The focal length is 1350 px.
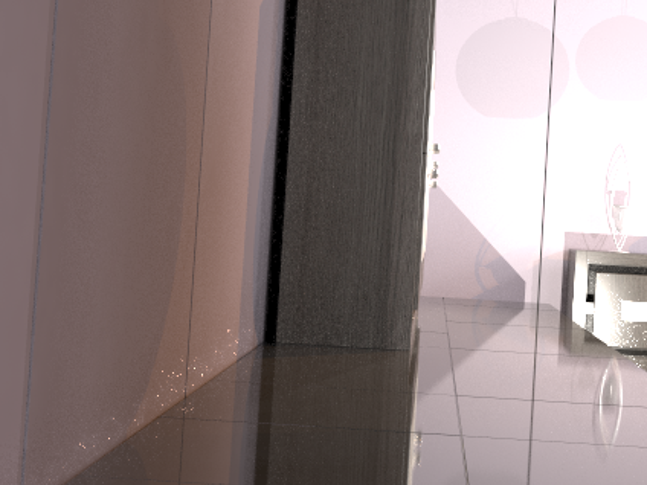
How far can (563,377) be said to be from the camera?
3.18 meters

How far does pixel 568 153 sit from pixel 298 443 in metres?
5.05

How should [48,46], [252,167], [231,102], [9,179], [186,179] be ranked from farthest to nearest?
[252,167] → [231,102] → [186,179] → [48,46] → [9,179]

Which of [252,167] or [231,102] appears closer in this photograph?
[231,102]

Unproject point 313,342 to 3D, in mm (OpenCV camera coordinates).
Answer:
(-25, 267, 3660)

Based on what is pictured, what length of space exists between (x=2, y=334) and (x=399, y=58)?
91.9 inches

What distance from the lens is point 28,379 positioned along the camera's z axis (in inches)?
60.7

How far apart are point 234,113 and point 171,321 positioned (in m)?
0.68

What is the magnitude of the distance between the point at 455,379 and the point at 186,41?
3.62 ft

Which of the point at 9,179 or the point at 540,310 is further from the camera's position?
the point at 540,310

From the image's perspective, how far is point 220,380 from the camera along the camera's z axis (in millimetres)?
2792

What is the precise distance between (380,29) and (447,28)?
3.39 meters

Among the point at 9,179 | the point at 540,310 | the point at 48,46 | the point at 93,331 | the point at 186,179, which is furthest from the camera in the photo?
the point at 540,310

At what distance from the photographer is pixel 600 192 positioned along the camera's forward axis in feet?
22.6

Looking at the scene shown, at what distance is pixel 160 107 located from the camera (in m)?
2.15

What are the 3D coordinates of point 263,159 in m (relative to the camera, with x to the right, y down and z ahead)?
(-0.15, -0.21, 3.44)

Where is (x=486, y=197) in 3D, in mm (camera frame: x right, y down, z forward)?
(840, -233, 6942)

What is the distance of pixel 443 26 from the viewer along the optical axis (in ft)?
22.8

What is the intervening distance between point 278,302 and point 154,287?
1477 mm

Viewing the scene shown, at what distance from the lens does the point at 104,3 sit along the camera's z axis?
1.75 metres

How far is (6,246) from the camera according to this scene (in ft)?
4.69

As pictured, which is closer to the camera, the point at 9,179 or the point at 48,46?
the point at 9,179

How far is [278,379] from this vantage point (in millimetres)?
2867
